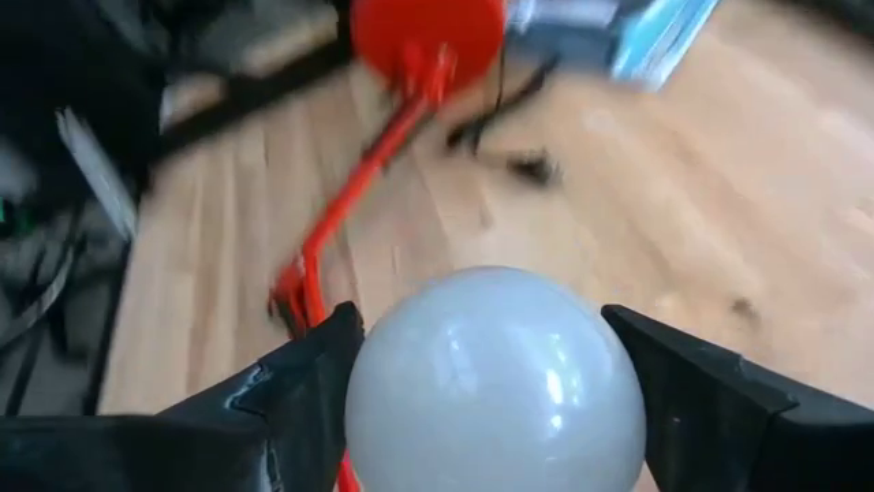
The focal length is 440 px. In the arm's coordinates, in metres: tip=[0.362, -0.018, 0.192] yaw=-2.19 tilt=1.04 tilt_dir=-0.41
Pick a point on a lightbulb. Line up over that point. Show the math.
Lightbulb: pixel (495, 383)
Spot straight below the gripper: (486, 323)
Gap right in the image: about 0.006 m
Gap up in the image: about -0.024 m
Image right, in the arm's axes = (cos(yaw), sin(yaw)) = (cos(-2.19), sin(-2.19)) = (-0.580, -0.814)
Image up, in the arm's axes = (-sin(yaw), cos(yaw)) = (0.814, -0.580)
Move = gap right * image right + gap up * image up = 0.006 * (-0.580, -0.814) + (-0.024) * (0.814, -0.580) = (-0.023, 0.009) m
Target = tip + move = (0.362, -0.018) + (-0.023, 0.009) = (0.339, -0.009) m
Distance to move = sqrt((-0.023)^2 + 0.009^2) = 0.025 m
Lined up before the move (within 0.02 m)? 0.025 >= 0.02, so no
